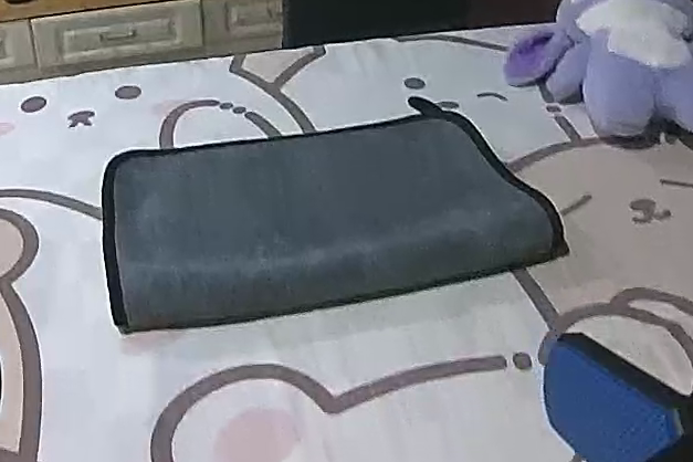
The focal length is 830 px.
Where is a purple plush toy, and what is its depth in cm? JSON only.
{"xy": [633, 46], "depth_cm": 67.5}
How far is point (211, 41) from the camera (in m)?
2.385
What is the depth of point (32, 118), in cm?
71.9
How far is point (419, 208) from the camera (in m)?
0.573
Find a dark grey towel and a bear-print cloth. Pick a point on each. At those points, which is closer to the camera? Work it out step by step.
Dark grey towel: pixel (233, 231), depth ≈ 56.3 cm
Bear-print cloth: pixel (381, 431), depth ≈ 43.1 cm
Depths: 43.1 < 56.3
Closer to the camera: bear-print cloth
